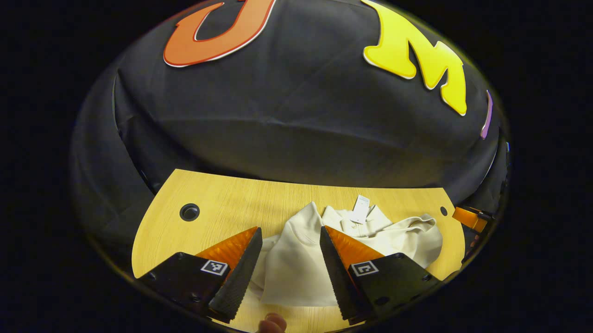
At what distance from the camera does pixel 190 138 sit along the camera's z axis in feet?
1.03

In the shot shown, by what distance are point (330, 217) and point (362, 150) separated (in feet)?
0.62

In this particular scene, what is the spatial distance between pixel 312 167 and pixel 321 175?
4.2cm

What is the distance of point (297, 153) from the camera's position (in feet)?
1.11

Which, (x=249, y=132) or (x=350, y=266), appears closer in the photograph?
(x=350, y=266)

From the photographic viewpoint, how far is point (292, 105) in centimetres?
25.7

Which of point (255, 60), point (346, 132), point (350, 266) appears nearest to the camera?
point (350, 266)

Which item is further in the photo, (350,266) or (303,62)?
(303,62)

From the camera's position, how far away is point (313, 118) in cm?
27.3

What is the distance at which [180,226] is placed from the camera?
0.799 feet

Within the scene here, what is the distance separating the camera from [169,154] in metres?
0.36

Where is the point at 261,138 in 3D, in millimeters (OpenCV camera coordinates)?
(-73, -79, 313)

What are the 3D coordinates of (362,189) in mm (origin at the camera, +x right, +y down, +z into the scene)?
(205, 67, 415)

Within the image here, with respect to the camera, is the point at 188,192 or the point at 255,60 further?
the point at 188,192

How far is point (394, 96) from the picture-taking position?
0.21 m

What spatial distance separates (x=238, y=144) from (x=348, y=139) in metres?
0.25

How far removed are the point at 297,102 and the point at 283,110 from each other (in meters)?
0.03

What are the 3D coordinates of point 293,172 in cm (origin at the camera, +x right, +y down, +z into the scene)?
(-0.2, 0.7, 38.4)

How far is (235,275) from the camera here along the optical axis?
0.06 metres

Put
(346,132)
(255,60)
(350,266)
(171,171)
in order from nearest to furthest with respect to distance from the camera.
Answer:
(350,266)
(255,60)
(346,132)
(171,171)

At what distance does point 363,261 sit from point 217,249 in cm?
10.9

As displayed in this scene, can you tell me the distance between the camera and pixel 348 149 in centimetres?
32.0

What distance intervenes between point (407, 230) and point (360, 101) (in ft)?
1.14
